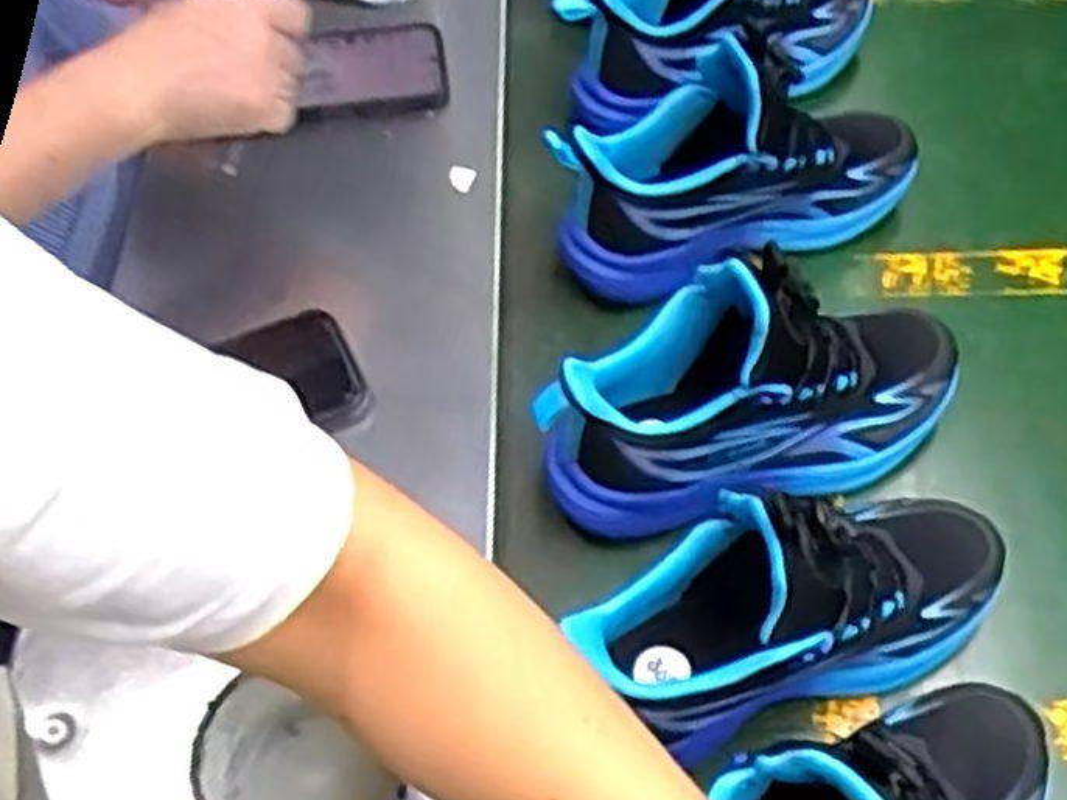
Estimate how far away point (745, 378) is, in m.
0.566
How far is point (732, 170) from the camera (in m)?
0.662
